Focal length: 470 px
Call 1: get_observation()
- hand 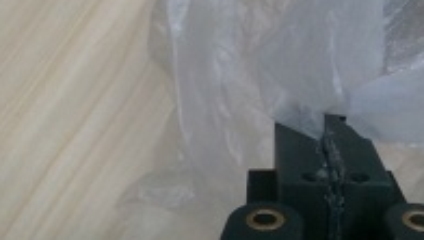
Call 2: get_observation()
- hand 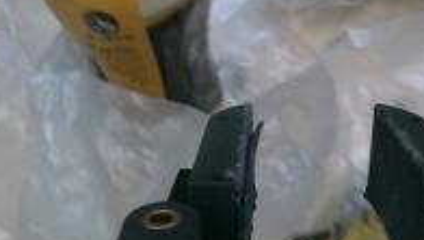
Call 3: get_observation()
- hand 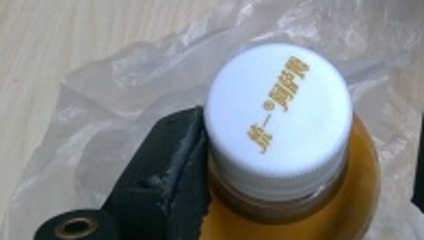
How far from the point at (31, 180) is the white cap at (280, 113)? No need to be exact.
approximately 177 millimeters
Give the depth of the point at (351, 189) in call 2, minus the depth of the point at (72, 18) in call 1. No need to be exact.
-79 millimeters
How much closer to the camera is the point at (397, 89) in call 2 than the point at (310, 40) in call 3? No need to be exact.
55 millimeters
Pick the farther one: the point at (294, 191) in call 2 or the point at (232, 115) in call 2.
the point at (294, 191) in call 2
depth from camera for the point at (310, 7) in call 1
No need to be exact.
approximately 123 millimeters
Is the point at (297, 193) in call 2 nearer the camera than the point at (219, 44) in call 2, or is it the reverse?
the point at (297, 193) in call 2
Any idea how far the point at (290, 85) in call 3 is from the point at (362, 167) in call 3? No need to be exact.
approximately 32 millimeters
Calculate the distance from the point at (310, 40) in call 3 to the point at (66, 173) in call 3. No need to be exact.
approximately 156 millimeters
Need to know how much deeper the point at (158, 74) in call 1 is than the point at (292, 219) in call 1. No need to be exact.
approximately 195 millimeters
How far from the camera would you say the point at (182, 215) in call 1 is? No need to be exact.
approximately 230 millimeters
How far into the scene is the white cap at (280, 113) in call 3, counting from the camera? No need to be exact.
approximately 82 millimeters
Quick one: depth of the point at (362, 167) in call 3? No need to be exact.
approximately 99 millimeters
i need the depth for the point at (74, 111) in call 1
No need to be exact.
approximately 268 millimeters
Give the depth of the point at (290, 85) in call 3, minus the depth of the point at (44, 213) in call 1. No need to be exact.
-167 millimeters
